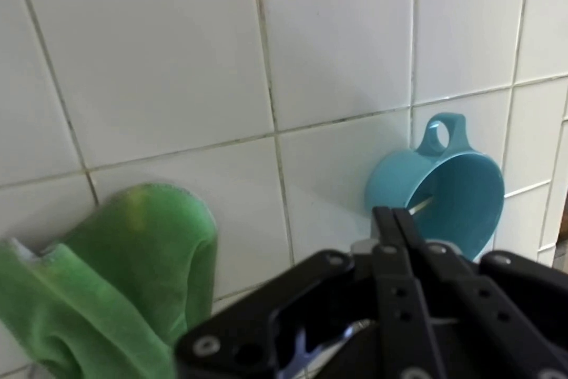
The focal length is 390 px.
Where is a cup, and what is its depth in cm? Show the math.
Position in the image: (388, 176)
Edge pixels: (389, 153), (503, 203)
Size in the image = sqrt((503 - 389)^2 + (203 - 153)^2) = 124 px
Actual size: about 9.0 cm
Depth = focal length * actual size / size in the image = 390 * 9.0 / 124 = 28.3 cm
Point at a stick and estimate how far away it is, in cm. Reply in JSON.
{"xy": [421, 205], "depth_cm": 32.4}
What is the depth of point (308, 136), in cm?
26.6
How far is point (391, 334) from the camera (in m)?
0.081
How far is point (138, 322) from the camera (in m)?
0.221
